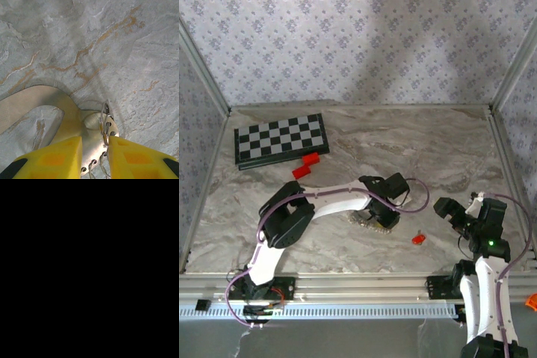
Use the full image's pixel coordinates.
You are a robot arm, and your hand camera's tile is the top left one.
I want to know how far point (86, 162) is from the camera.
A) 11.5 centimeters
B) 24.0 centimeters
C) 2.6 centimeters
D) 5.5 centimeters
A
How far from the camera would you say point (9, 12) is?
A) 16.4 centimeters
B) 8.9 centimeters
B
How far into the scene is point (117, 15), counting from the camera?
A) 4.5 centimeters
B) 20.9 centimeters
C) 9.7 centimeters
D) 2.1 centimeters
C
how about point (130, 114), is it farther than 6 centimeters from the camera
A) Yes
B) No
A
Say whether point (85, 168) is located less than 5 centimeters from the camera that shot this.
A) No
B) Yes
A
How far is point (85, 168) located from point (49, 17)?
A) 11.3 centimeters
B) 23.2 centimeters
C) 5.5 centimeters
A
